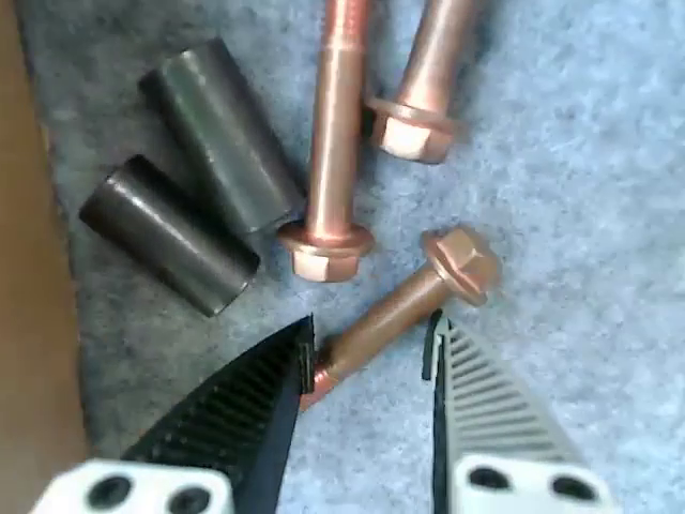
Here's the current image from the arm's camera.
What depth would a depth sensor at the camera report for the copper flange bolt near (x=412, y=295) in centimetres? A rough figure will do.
About 12 centimetres.
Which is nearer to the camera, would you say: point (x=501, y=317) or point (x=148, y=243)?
Point (x=148, y=243) is nearer.
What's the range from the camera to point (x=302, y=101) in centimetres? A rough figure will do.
Its depth is about 11 centimetres.
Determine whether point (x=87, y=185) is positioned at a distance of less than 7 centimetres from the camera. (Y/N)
N
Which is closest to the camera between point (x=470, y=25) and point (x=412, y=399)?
Point (x=470, y=25).
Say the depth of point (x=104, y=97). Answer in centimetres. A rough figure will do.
11 centimetres, roughly.
